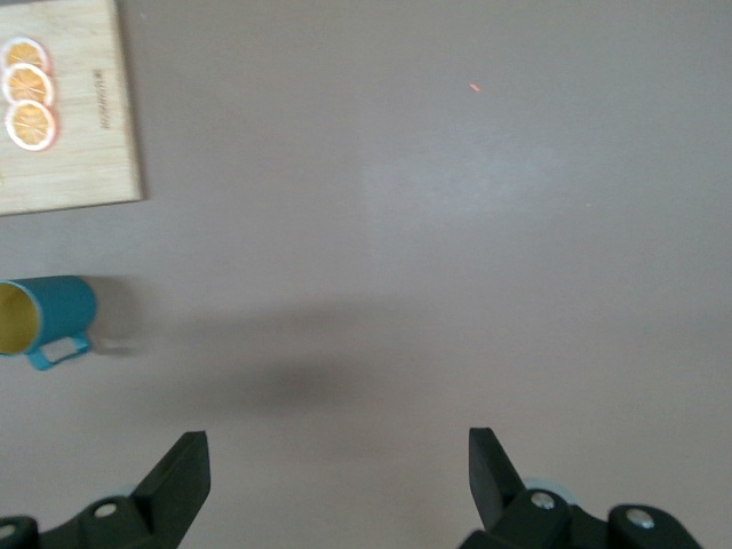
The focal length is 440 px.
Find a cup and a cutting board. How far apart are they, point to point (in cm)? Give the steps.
Cup: at (47, 309), depth ≈ 47.2 cm
Cutting board: at (87, 168), depth ≈ 52.6 cm
Gap in the image plane ≈ 16.5 cm
Depth gap = 52.6 - 47.2 = 5.4 cm
Straight-line distance = √(gap in the image plane² + depth gap²) = √(16.5² + 5.4²) = 17.4 cm
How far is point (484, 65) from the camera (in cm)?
51.6
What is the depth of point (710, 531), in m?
0.551
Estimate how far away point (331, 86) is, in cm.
52.5
